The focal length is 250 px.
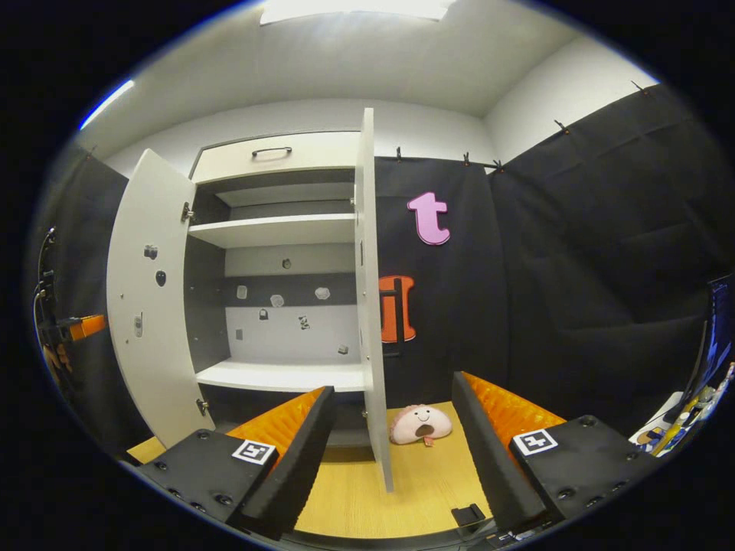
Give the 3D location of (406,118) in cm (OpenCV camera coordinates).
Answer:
(32.5, -169.7, 185.0)

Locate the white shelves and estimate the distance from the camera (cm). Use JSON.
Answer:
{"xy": [279, 229], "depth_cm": 63.7}

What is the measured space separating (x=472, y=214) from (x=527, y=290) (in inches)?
19.85

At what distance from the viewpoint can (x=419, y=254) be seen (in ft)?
3.583

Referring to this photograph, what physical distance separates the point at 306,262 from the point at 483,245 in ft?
2.692

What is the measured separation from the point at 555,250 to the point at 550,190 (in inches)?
12.65

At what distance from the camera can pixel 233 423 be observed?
1.882 feet

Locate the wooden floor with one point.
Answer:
[425, 490]

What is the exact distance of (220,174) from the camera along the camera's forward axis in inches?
22.46

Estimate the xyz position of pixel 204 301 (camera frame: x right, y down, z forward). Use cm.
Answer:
(-54.6, 9.1, 67.9)

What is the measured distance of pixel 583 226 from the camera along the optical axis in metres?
0.667

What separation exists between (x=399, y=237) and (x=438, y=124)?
174.3cm

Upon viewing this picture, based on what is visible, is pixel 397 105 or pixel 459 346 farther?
pixel 397 105

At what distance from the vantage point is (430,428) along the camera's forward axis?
65.2 cm

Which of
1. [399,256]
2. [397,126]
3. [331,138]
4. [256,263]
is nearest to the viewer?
[331,138]

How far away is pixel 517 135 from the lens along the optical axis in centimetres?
146.2

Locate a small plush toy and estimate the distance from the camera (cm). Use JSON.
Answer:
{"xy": [421, 425], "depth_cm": 65.6}

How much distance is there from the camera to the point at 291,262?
2.861 feet

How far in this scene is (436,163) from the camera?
1.179 m

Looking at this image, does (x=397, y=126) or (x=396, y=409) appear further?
(x=397, y=126)
